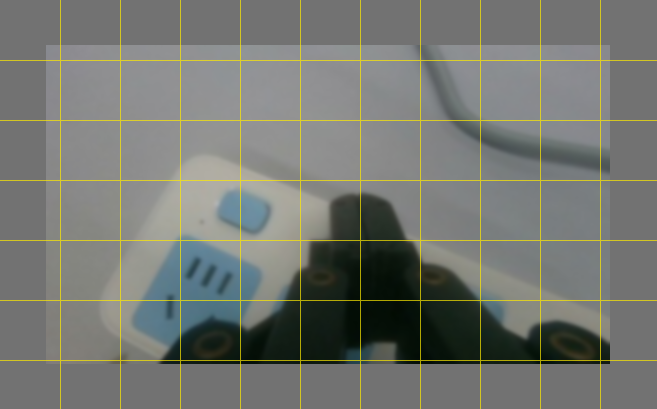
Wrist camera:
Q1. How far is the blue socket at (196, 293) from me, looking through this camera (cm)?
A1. 11.4 cm.

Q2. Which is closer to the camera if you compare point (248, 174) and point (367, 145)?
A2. Point (248, 174).

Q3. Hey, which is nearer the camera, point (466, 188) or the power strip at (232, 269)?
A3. The power strip at (232, 269).

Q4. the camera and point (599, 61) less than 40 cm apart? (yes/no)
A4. Yes.

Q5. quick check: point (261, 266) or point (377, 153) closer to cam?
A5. Point (261, 266).

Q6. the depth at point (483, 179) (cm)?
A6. 15.4 cm.

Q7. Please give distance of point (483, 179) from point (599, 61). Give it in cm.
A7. 9.3 cm.

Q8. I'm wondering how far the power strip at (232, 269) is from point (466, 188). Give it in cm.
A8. 10.6 cm.

